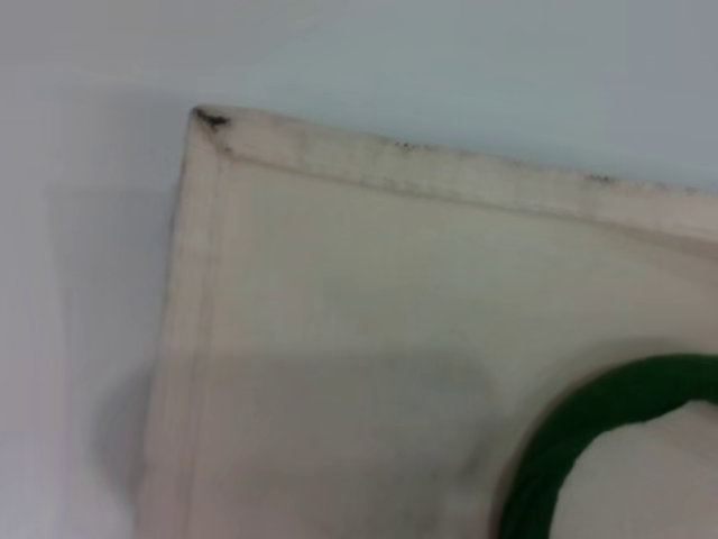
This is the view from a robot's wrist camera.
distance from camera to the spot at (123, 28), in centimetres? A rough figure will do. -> about 22 cm
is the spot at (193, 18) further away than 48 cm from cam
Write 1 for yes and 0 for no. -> 0
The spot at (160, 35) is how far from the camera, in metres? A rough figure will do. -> about 0.22 m
